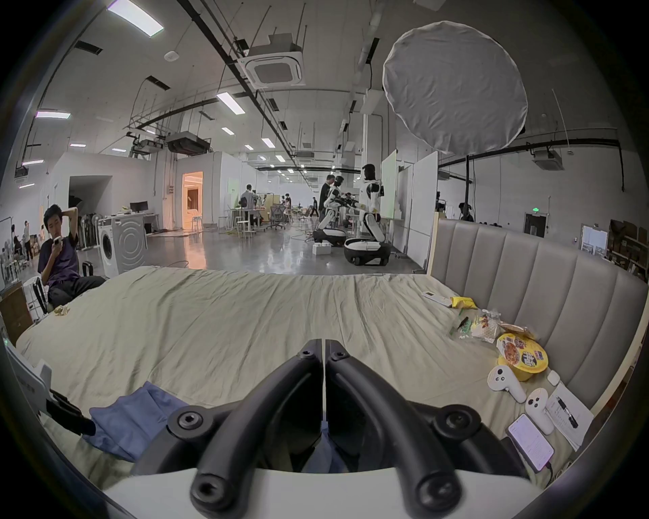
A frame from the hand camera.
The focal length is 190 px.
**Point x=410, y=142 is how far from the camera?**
Estimated at 554 centimetres.

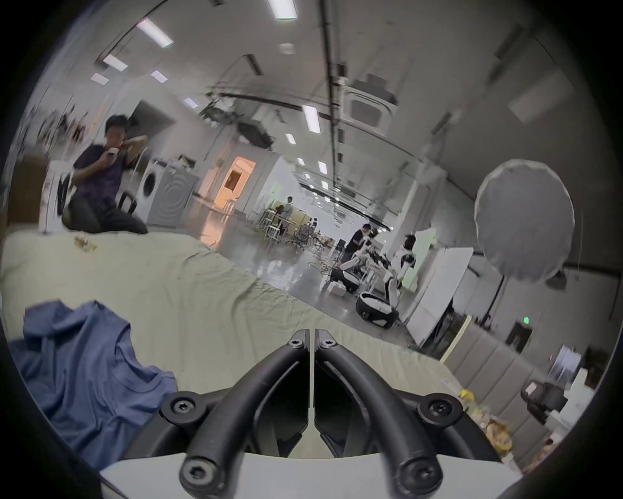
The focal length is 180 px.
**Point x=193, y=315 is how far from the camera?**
Estimated at 45 centimetres.

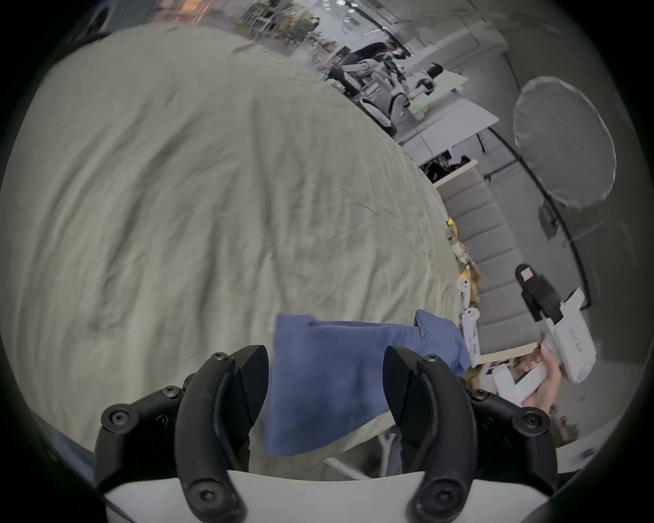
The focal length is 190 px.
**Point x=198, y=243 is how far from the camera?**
Estimated at 13 centimetres.

